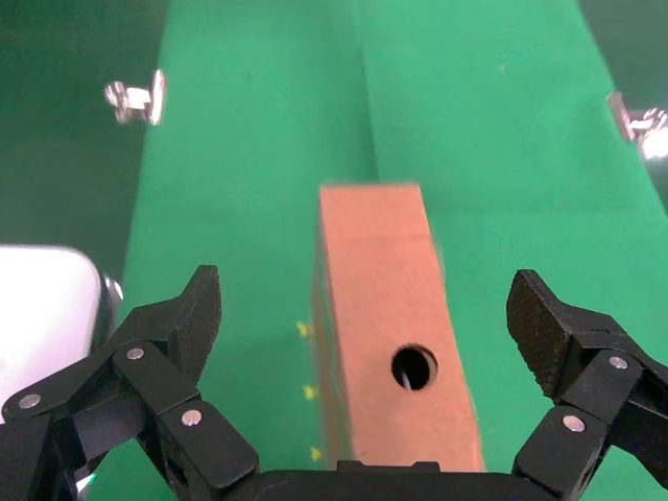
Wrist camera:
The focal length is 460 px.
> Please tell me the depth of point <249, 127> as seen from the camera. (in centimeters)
Approximately 53.5cm.
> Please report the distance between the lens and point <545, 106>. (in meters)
Approximately 0.556m.
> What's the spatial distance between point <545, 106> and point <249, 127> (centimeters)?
Approximately 36.1cm.
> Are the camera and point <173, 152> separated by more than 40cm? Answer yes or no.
Yes.
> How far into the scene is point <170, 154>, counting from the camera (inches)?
Approximately 20.4in.
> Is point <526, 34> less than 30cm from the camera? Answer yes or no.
No.
